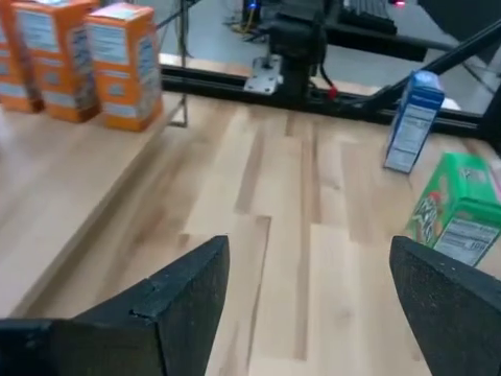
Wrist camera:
the green cereal box at pixel 461,214 left-right relation to gripper: right
jaws-to-orange cereal box at pixel 14,87 translation: 312 mm to the left; 37 mm up; 297 mm forward
viewer distance to the green cereal box at pixel 461,214: 248 mm
